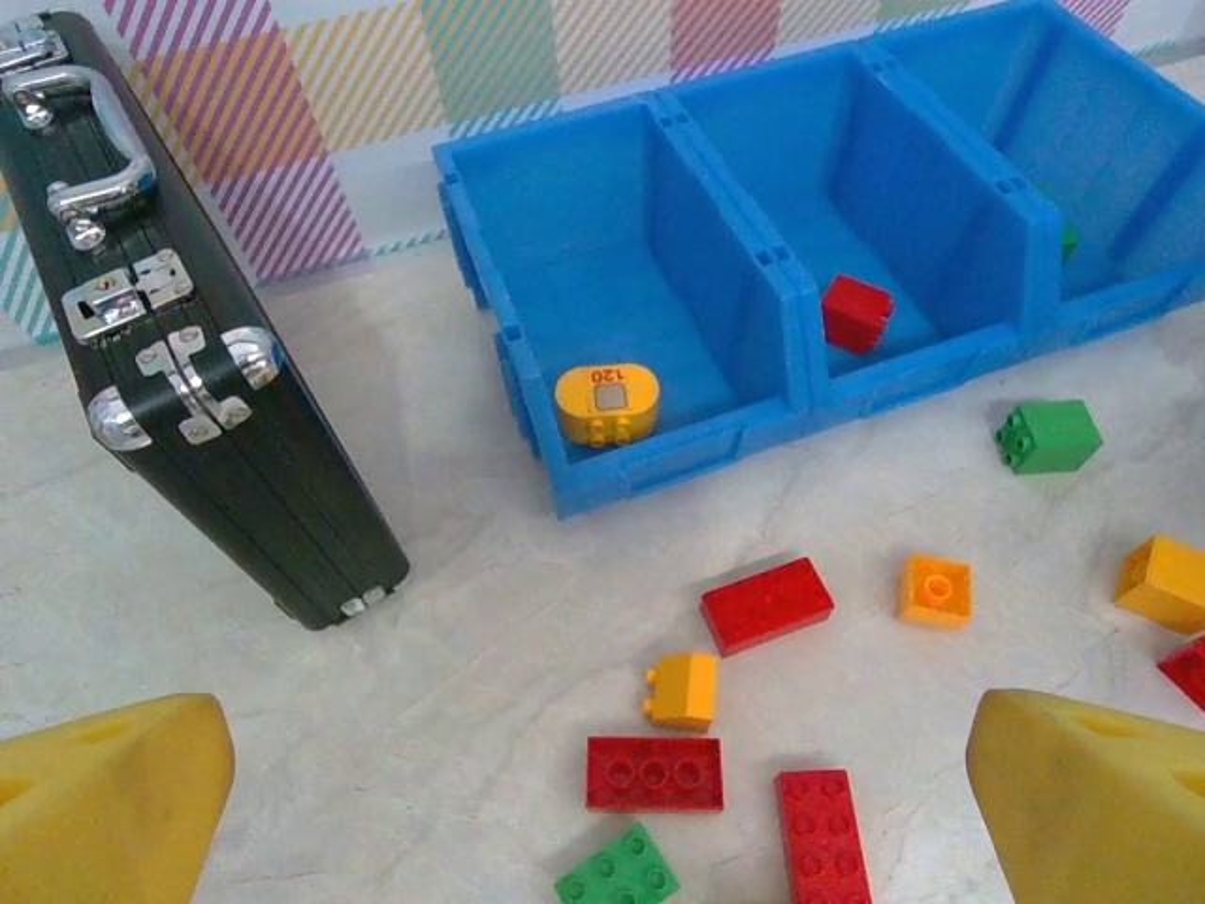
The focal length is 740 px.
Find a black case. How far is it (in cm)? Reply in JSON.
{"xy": [194, 394], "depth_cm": 24.3}
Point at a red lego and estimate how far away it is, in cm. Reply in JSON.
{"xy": [780, 601], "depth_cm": 39.1}
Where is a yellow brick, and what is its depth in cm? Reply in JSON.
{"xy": [1160, 584], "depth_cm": 37.4}
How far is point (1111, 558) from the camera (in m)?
0.414
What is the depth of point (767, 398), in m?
0.435
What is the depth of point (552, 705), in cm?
38.7
